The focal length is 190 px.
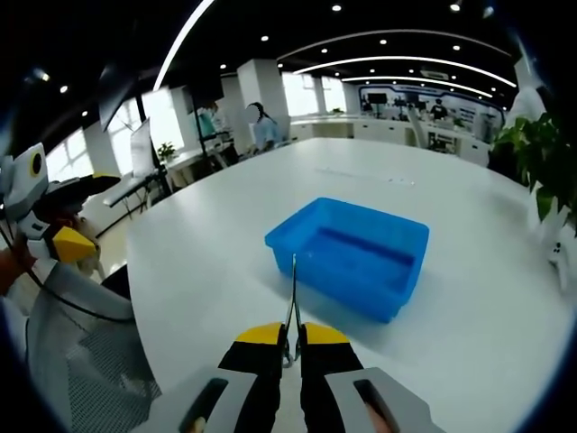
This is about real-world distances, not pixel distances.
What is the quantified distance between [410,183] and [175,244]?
22.24 inches

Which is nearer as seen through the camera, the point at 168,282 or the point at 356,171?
the point at 168,282

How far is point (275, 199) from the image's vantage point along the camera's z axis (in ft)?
1.397

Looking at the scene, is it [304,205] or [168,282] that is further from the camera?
[304,205]

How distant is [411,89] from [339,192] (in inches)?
217.76

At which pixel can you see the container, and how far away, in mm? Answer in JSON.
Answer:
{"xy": [352, 253], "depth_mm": 247}

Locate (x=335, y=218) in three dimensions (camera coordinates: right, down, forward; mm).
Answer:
(66, -17, 275)

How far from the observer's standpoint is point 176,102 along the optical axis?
2.989 meters

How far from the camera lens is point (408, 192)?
369 mm

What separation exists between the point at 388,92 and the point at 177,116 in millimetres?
5643

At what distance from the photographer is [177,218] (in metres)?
0.445

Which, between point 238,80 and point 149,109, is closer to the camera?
point 149,109

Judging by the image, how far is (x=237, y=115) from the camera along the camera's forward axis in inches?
155.10

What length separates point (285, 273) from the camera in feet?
0.785

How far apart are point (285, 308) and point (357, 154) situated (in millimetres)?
648

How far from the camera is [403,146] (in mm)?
746

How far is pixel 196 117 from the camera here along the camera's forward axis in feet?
4.542

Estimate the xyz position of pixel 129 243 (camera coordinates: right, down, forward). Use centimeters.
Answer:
(-45.5, 3.7, 39.3)
